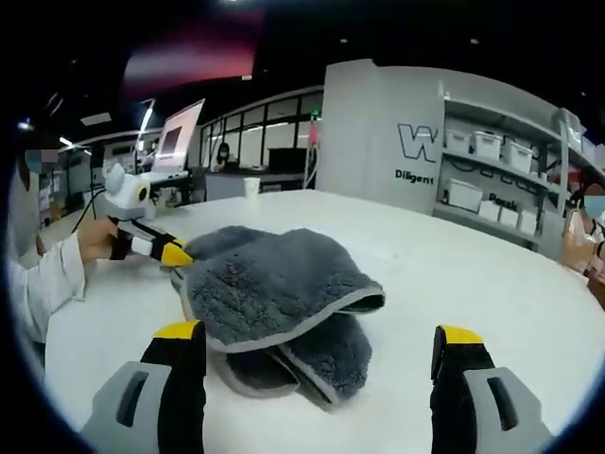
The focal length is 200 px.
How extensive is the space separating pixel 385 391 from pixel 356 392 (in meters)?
0.025

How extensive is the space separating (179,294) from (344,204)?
752mm

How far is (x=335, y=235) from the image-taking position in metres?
0.481

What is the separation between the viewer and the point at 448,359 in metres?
0.062

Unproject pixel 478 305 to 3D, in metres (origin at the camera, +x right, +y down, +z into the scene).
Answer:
(0.266, 0.113, 0.227)

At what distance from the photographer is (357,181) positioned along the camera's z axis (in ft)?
8.664

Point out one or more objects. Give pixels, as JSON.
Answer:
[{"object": "towel", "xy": [269, 288]}]

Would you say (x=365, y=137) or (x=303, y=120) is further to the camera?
(x=303, y=120)

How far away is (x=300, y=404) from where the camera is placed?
114mm

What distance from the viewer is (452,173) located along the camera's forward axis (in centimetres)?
192.9

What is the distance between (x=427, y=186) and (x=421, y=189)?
3.87 inches

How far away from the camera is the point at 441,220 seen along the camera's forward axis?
2.641 ft

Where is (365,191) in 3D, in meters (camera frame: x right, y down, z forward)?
(0.703, -0.609, 2.643)

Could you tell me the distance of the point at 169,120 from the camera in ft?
1.849

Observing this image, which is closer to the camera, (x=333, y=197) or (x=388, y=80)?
(x=333, y=197)

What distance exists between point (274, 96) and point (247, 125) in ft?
3.967

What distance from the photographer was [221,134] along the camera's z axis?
5.058 m

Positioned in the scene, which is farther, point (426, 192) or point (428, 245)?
point (426, 192)
